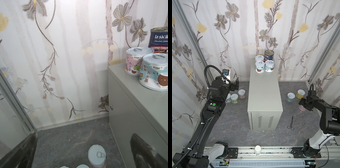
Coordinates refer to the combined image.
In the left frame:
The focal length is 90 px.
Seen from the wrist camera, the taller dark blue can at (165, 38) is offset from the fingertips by 22.7 cm right.
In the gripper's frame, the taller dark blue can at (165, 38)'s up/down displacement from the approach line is 7.4 cm up.
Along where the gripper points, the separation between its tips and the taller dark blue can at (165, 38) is 21.5 cm.
